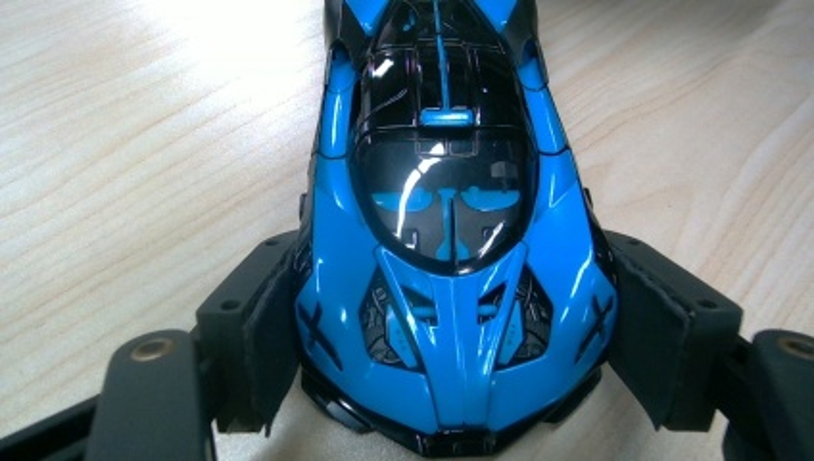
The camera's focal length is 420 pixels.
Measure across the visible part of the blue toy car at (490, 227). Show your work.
Actual span ≈ 5.8 cm
Edges: (302, 227), (598, 227)
Span in pixels = 598 - 302 = 296 px
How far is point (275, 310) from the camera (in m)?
0.07
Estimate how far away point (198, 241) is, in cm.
11.8
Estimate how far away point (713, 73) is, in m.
0.15
